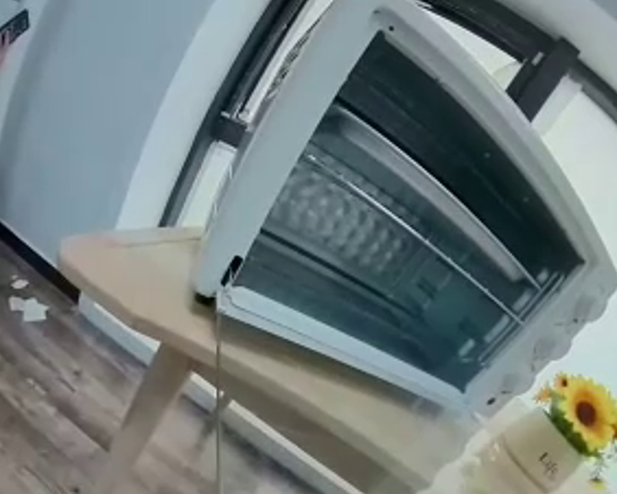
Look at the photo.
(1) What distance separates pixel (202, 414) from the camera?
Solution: Around 1000 millimetres.
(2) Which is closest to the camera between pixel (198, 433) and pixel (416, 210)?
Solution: Pixel (416, 210).
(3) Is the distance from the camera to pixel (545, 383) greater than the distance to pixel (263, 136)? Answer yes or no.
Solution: Yes.
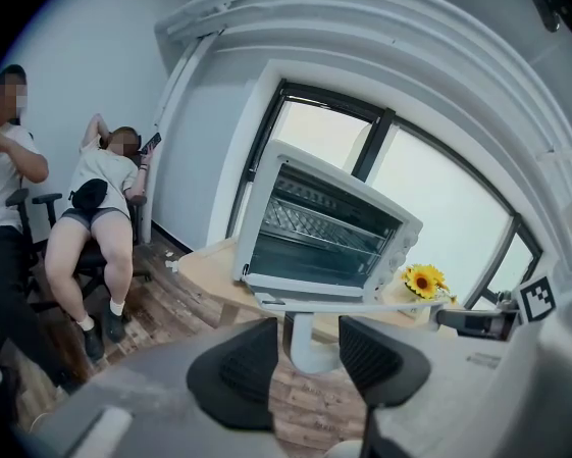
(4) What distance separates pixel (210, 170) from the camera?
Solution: Around 1112 millimetres.
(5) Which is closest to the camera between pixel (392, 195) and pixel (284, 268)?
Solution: Pixel (284, 268).
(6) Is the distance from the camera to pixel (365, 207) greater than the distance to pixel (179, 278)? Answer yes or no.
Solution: No.
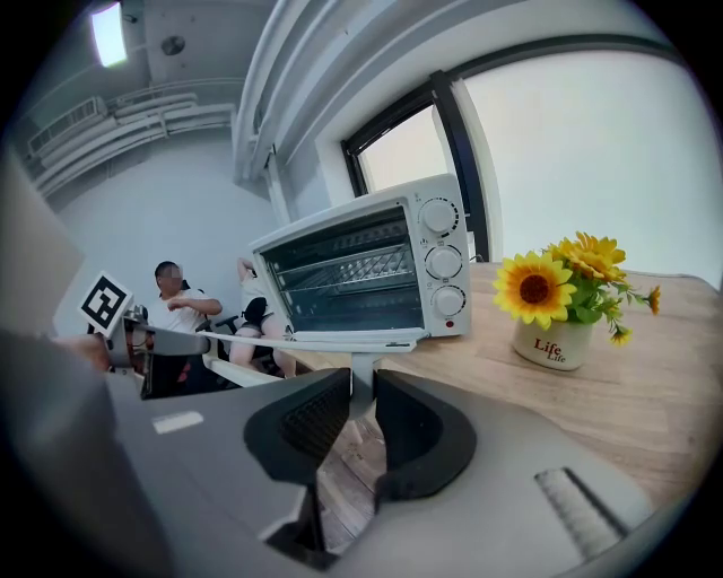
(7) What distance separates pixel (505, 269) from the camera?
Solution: Around 177 millimetres.
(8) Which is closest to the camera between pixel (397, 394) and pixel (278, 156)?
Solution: Pixel (397, 394).
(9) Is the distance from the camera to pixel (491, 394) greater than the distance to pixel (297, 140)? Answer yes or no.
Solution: No.
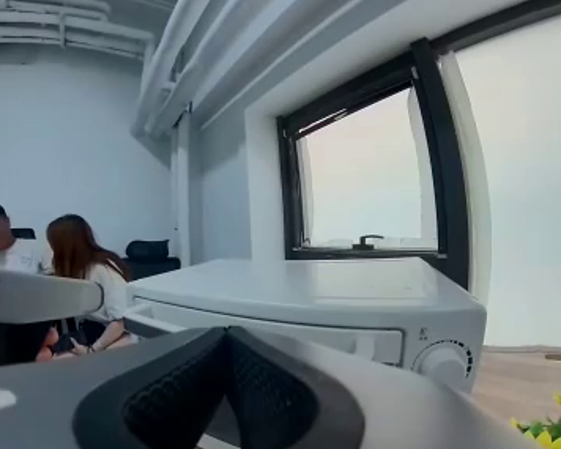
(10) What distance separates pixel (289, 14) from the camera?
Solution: Around 868 millimetres.
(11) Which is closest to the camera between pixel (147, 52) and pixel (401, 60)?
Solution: Pixel (401, 60).
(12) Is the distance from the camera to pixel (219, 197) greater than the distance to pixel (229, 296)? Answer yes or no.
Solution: Yes.
